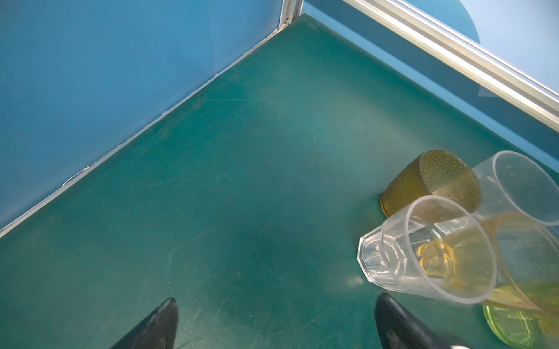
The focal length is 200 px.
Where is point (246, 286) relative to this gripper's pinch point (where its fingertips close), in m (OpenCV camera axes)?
(-0.029, 0.041, 0.108)

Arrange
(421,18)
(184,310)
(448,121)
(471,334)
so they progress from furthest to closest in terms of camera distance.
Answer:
(448,121)
(421,18)
(471,334)
(184,310)

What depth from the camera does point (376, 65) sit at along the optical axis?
0.400m

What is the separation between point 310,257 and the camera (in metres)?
0.226

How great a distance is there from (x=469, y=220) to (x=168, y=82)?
15.06 inches

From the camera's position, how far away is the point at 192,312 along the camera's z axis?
0.185 meters

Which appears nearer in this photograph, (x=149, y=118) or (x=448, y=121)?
(x=149, y=118)

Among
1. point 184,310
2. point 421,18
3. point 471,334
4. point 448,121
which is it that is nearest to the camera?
point 184,310

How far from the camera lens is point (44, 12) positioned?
16.5cm

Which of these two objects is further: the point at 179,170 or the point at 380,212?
the point at 380,212

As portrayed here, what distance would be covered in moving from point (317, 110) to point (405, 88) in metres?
0.214

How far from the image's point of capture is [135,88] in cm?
24.9

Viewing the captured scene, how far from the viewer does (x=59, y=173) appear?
21.1cm

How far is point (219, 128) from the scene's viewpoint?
0.270m

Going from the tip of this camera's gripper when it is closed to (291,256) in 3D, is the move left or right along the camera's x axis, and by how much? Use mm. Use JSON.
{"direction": "right", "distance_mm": 19}

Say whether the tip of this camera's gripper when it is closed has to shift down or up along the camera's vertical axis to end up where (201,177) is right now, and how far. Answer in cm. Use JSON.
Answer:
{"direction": "up", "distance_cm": 6.7}

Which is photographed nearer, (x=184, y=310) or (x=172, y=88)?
(x=184, y=310)

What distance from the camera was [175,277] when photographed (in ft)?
0.635

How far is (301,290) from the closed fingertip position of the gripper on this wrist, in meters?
0.129

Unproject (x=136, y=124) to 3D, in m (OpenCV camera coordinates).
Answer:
(-0.179, -0.082, 0.251)

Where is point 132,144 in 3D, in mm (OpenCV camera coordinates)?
(-174, -54, 238)

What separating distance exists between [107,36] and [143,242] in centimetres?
20.7

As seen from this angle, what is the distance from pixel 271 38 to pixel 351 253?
37.8 centimetres

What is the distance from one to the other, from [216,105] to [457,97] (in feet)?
1.459

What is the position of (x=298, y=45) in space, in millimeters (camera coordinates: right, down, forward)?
(45, -262, 375)

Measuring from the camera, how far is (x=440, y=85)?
0.372 meters

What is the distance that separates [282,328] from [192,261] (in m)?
0.111
